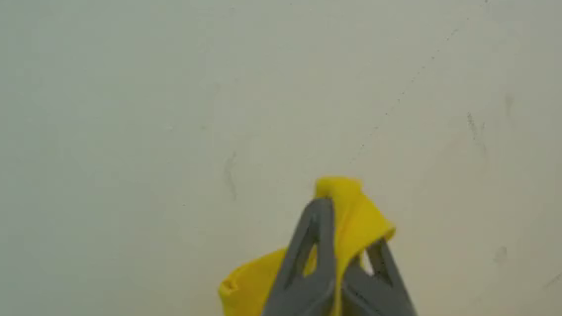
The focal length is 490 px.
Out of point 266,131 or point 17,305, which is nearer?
point 266,131

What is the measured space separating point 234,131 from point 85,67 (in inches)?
3.08

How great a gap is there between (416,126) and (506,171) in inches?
2.81

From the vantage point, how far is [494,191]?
299 millimetres

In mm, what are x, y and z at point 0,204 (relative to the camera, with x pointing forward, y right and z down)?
(282, -147, 24)

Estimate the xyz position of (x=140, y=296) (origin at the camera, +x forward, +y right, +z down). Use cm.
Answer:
(31.5, -8.3, 8.4)

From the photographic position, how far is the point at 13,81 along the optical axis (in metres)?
0.254

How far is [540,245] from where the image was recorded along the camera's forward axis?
32.1 centimetres

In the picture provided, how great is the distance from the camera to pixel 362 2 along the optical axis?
9.73 inches

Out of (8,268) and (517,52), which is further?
(8,268)

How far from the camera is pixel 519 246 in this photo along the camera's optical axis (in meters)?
0.319

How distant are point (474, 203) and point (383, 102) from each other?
0.095m

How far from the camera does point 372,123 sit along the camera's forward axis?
27.5cm

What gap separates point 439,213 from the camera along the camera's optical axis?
30.3 cm

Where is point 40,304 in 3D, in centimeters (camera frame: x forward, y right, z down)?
(31.2, -14.0, 8.6)

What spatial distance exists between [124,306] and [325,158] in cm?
15.4

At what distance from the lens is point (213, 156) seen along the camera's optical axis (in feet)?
0.910

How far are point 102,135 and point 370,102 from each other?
0.466ft

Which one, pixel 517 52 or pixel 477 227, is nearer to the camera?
pixel 517 52

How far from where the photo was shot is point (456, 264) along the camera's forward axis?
32.1 cm

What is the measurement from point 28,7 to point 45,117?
0.178 feet
